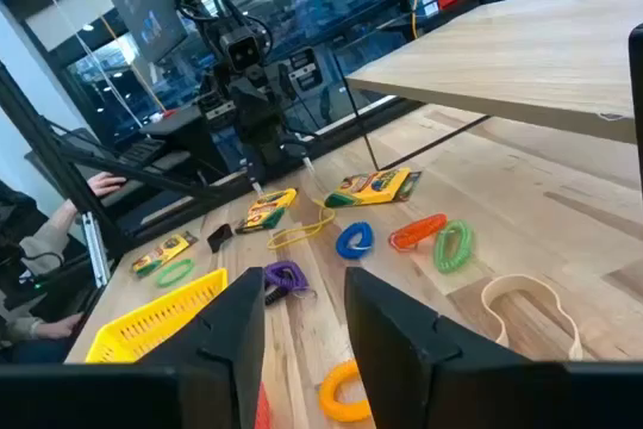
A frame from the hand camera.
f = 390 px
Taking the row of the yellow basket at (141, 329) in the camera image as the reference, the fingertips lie above it.
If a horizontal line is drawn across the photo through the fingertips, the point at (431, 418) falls below it.
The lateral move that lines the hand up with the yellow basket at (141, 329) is 156mm left.
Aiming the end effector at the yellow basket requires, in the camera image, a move down.
